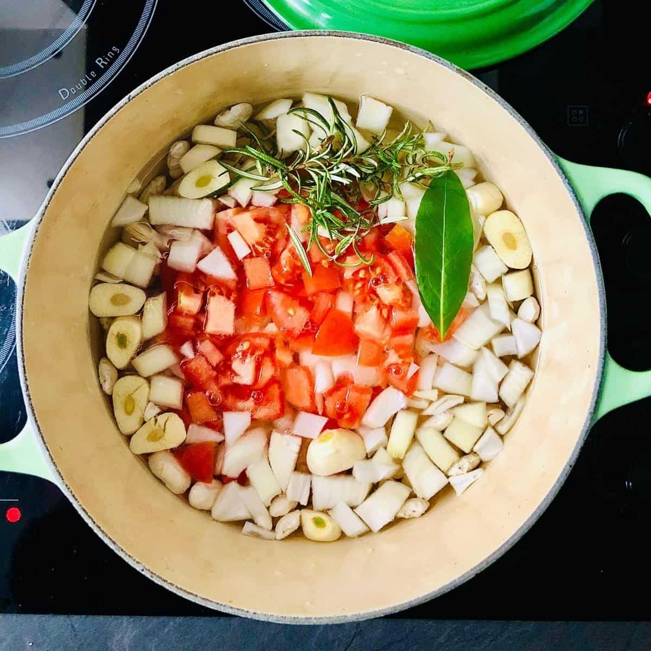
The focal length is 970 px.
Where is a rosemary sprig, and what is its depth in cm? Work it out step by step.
Position in the image: (338, 177)
Edges: (235, 177), (461, 165)
Size in the image = √((461 − 235)² + (177 − 165)²) = 226 px
Actual size ≈ 10.1 cm
Depth = focal length × actual size / size in the image = 970 × 10.1 / 226 = 43.3 cm
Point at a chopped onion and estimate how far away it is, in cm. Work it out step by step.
Position in the image: (181, 211)
Edges: (149, 208), (214, 215)
Size in the image = √((214 − 149)² + (215 − 208)²) = 65 px
Actual size ≈ 3.0 cm
Depth = focal length × actual size / size in the image = 970 × 3.0 / 65 = 44.8 cm
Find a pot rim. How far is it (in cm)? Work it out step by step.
Position in the image: (289, 618)
Edges: (221, 48), (390, 613)
Size in the image = √((390 − 221)² + (613 − 48)²) = 590 px
Actual size ≈ 23.8 cm
Depth = focal length × actual size / size in the image = 970 × 23.8 / 590 = 39.1 cm
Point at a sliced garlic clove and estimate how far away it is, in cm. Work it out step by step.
Position in the image: (334, 452)
Edges: (307, 462), (363, 440)
Size in the image = √((363 − 307)² + (462 − 440)²) = 60 px
Actual size ≈ 2.8 cm
Depth = focal length × actual size / size in the image = 970 × 2.8 / 60 = 45.3 cm
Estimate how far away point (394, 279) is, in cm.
44.5
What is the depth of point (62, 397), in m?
0.42
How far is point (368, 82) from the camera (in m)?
0.43
